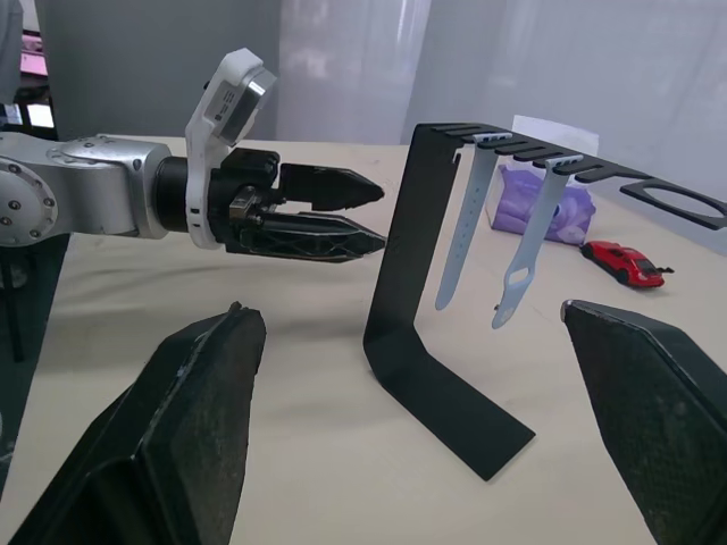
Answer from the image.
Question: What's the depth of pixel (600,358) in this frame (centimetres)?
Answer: Roughly 8.6 centimetres.

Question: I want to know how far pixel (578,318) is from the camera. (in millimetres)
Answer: Roughly 95 millimetres.

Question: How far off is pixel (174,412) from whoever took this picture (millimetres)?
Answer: Roughly 60 millimetres.

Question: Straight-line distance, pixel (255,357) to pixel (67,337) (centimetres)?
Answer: Roughly 26.0 centimetres.

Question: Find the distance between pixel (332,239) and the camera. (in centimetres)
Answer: Roughly 25.9 centimetres.

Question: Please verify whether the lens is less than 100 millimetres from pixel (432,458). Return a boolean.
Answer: False

